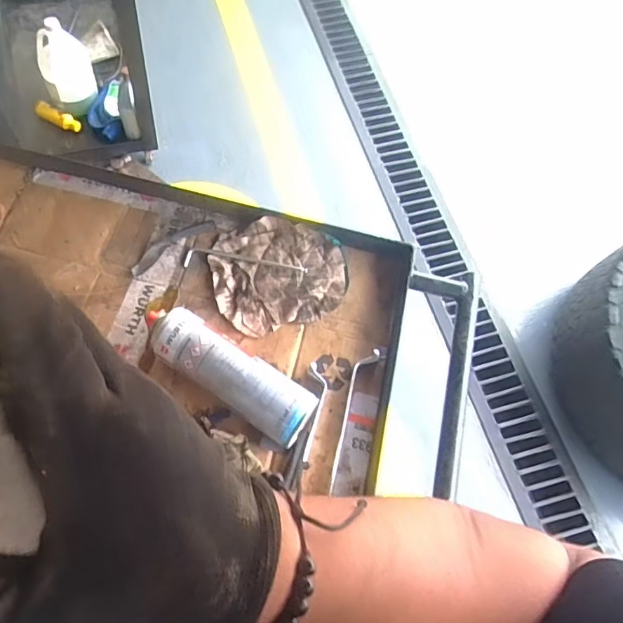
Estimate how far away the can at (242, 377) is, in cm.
59.6
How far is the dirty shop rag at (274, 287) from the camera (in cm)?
68.2
